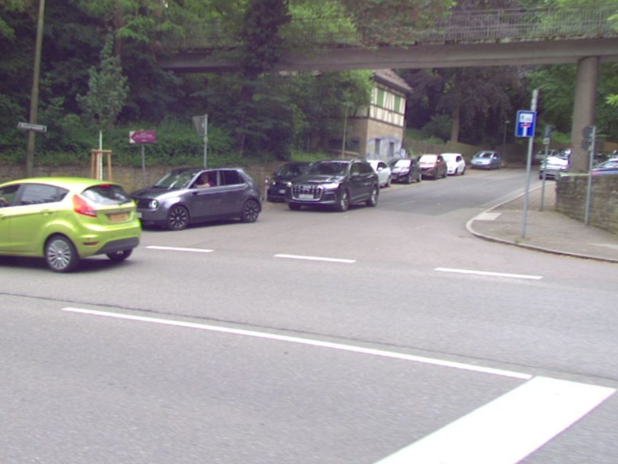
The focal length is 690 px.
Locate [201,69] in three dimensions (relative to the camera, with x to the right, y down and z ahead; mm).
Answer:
(-5180, -7648, 32374)

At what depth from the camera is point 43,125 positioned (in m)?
23.4

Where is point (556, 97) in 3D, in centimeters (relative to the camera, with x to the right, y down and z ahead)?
(2031, -1099, 6012)

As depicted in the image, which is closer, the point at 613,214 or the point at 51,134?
the point at 613,214

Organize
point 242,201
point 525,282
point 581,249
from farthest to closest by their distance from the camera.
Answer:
point 242,201, point 581,249, point 525,282

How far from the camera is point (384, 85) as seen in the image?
46105 mm

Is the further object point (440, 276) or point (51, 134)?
point (51, 134)

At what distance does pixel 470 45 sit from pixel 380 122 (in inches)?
610

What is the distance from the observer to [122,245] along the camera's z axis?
9929 millimetres

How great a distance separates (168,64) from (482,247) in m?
21.2

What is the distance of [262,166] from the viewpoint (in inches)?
1214

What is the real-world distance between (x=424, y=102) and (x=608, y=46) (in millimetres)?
38415

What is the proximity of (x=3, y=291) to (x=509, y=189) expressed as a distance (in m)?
35.3

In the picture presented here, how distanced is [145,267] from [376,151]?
36.6m

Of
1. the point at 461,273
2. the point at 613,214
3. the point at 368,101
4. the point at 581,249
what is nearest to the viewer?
the point at 461,273

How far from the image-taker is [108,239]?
979 centimetres

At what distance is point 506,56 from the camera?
103ft

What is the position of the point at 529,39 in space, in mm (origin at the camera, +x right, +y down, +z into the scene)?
(9291, -7996, 30470)

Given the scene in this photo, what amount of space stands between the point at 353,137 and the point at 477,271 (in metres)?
34.0

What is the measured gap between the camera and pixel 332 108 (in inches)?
1541

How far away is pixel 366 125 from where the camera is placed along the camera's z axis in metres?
44.1

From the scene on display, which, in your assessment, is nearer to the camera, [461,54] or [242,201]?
[242,201]

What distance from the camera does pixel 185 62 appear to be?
3225 cm
